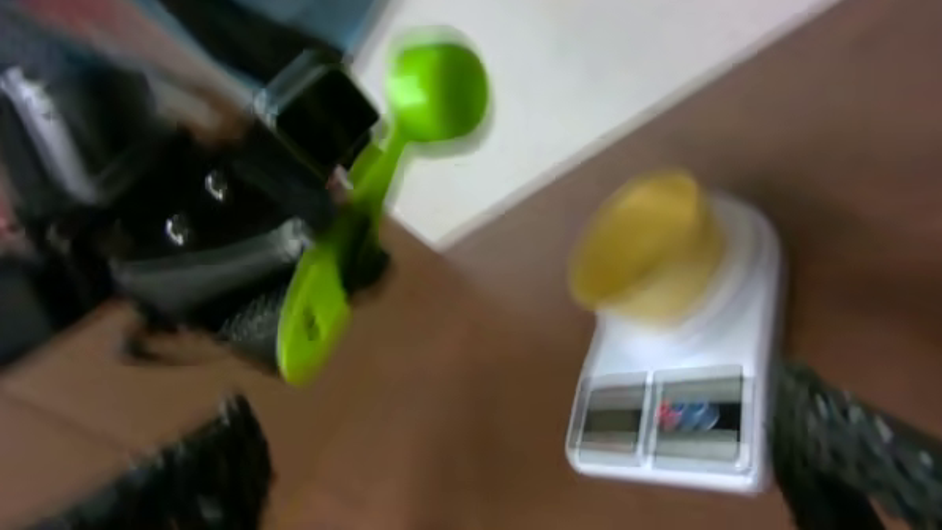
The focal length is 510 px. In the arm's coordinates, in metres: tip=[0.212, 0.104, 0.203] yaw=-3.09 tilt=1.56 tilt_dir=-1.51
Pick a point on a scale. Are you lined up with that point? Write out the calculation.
Scale: at (679, 388)
Spot straight below the gripper: below the picture
Gap right in the picture ≈ -0.036 m
Gap up in the picture ≈ 0.190 m
Picture right, in the arm's axes = (cos(yaw), sin(yaw)) = (cos(-3.09), sin(-3.09)) = (-0.999, -0.052)
Picture up, in the arm's axes = (-sin(yaw), cos(yaw)) = (0.052, -0.999)
Move = gap right * picture right + gap up * picture up = -0.036 * (-0.999, -0.052) + 0.190 * (0.052, -0.999) = (0.046, -0.188) m
Target = tip + move = (0.212, 0.104) + (0.046, -0.188) = (0.258, -0.084) m
Distance to move = sqrt(0.046^2 + (-0.188)^2) = 0.194 m
Lined up (within 0.02 m)? 0.194 >= 0.02, so no
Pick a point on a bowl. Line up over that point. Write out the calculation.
Bowl: at (646, 245)
Spot straight below the gripper: below the picture
Gap right in the picture ≈ 0.001 m
Gap up in the picture ≈ 0.297 m
Picture right, in the arm's axes = (cos(yaw), sin(yaw)) = (cos(-3.09), sin(-3.09)) = (-0.999, -0.052)
Picture up, in the arm's axes = (-sin(yaw), cos(yaw)) = (0.052, -0.999)
Move = gap right * picture right + gap up * picture up = 0.001 * (-0.999, -0.052) + 0.297 * (0.052, -0.999) = (0.014, -0.297) m
Target = tip + move = (0.212, 0.104) + (0.014, -0.297) = (0.226, -0.193) m
Distance to move = sqrt(0.014^2 + (-0.297)^2) = 0.297 m
Lined up before the move (within 0.02 m)? 0.297 >= 0.02, so no
